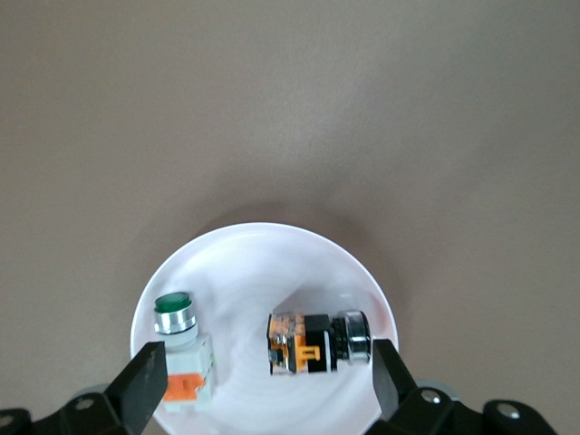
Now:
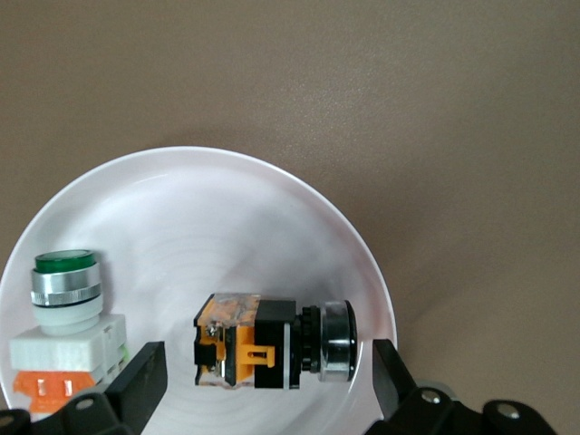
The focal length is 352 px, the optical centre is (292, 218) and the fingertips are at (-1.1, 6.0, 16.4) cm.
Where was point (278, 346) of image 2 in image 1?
[321, 346]
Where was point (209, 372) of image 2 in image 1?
[278, 365]
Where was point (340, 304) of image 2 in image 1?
[357, 315]
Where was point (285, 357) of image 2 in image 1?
[326, 352]
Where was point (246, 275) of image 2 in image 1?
[290, 298]
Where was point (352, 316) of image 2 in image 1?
[366, 322]
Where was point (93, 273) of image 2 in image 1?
[191, 308]
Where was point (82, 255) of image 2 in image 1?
[183, 298]
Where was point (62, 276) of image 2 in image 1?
[175, 314]
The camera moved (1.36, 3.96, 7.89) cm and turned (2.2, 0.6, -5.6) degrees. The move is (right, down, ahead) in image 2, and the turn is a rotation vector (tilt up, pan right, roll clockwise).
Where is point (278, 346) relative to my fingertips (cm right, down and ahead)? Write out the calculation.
In image 1: (321, 346)
Lens distortion: small
Corrected for the turn = (321, 346) rotated by (-2.2, -0.6, 5.6) degrees = (304, 364)
Disparity in x = 304 - 278 = 26 px
Pixels from centre = 304 - 292 = 12 px
Depth = (focal length * move right - pixels from centre * move ahead) / disparity = (352 * 1.36 - 12 * 7.89) / 26 = (478.72 - 94.68) / 26 = 384.04 / 26 = 14.8 cm
Right of the camera = (x - centre x) * depth / focal length = (278 - 292) * 14.8 / 352 = -0.6 cm
Down from the camera = (y - centre y) * depth / focal length = (346 - 218) * 14.8 / 352 = 5.4 cm
Offset = (right, down, depth) - fingertips = (-0.6, 5.4, 14.8) - (-1.1, 6.0, 16.4) = (0.5, -0.6, -1.6) cm
Is that point where the fingertips would close? yes
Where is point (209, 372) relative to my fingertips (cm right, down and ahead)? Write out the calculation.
In image 1: (278, 365)
Lens distortion: small
Corrected for the turn = (278, 365) rotated by (-2.2, -0.6, 5.6) degrees = (259, 379)
Disparity in x = 259 - 209 = 50 px
Pixels from centre = 259 - 292 = -33 px
Depth = (focal length * move right - pixels from centre * move ahead) / disparity = (352 * 1.36 - (-33) * 7.89) / 50 = (478.72 - (-260.37)) / 50 = 739.09 / 50 = 14.8 cm
Right of the camera = (x - centre x) * depth / focal length = (209 - 292) * 14.8 / 352 = -3.5 cm
Down from the camera = (y - centre y) * depth / focal length = (372 - 218) * 14.8 / 352 = 6.5 cm
Offset = (right, down, depth) - fingertips = (-3.5, 6.5, 14.8) - (-1.1, 6.0, 16.4) = (-2.4, 0.5, -1.6) cm
Is that point where the fingertips would close? maybe
